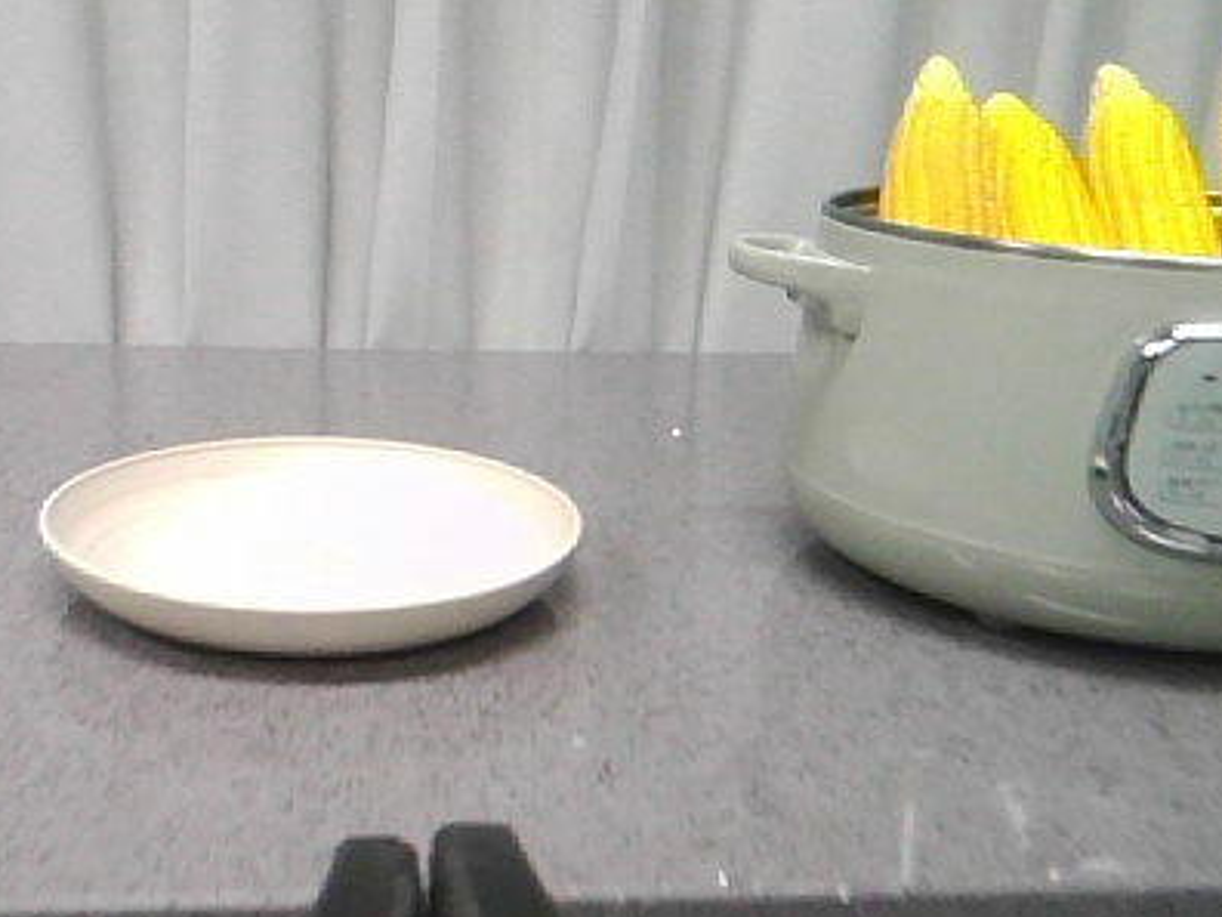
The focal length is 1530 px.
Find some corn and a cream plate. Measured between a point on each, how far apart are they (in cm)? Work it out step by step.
Corn: at (1103, 159), depth ~ 62.9 cm
Cream plate: at (310, 535), depth ~ 59.6 cm
Offset across the image ~ 35.6 cm
Depth offset = 62.9 - 59.6 = 3.3 cm
Total distance = sqrt(offset across the image**2 + depth offset**2) = sqrt(35.6**2 + 3.3**2) = 35.8 cm
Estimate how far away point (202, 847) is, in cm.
39.3
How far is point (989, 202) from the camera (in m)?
0.593
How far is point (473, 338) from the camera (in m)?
0.974
